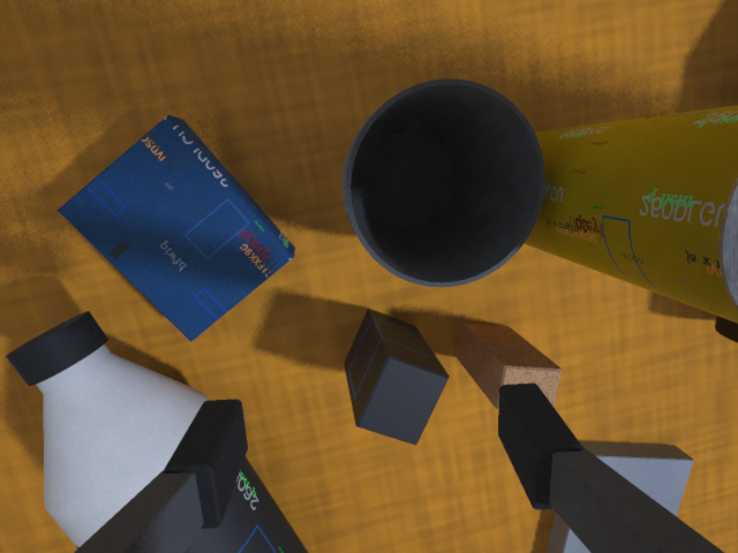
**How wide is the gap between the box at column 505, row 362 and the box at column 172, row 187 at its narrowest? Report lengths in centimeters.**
8.9

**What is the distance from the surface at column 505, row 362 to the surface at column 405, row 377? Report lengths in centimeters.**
4.4

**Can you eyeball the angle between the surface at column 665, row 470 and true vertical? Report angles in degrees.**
90

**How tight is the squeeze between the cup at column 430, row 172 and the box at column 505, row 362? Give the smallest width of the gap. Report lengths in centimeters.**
4.2

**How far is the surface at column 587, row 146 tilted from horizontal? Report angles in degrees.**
90

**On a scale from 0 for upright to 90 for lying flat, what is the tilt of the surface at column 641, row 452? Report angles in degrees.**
1

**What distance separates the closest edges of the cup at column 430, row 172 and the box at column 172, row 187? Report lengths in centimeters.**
2.8

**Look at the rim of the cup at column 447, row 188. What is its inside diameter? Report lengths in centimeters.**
6.3

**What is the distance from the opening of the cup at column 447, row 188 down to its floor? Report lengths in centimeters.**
6.3

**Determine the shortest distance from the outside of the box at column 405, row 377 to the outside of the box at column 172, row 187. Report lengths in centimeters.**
4.5

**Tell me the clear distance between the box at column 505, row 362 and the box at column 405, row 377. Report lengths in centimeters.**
2.4

